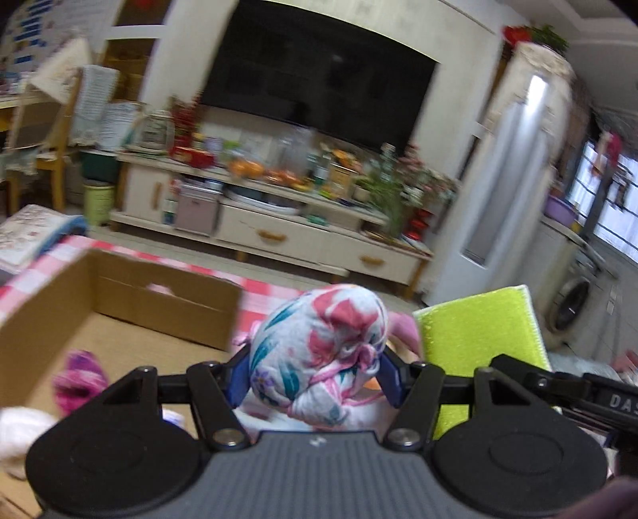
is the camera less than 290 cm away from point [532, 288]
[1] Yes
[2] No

[1] Yes

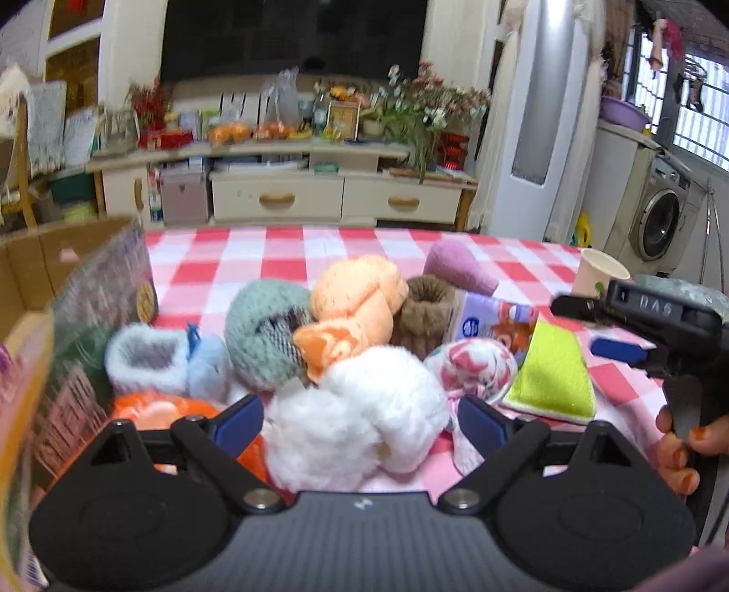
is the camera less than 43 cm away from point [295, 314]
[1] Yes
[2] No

[1] Yes

